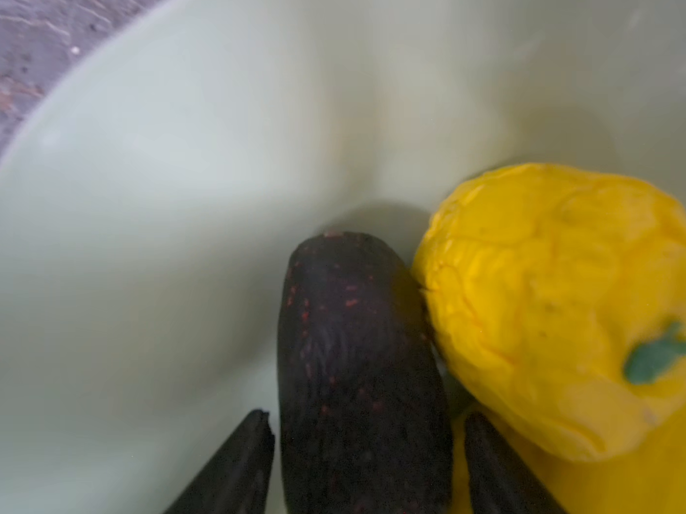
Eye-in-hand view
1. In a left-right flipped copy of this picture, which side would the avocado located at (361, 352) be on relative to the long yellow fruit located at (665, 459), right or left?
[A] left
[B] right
[B]
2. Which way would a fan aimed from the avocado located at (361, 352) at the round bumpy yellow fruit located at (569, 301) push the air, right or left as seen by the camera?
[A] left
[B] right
[B]
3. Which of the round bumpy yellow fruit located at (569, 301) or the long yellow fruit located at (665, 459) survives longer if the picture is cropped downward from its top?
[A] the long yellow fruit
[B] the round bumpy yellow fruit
[A]
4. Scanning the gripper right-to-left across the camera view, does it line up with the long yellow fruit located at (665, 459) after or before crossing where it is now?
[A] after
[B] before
[B]
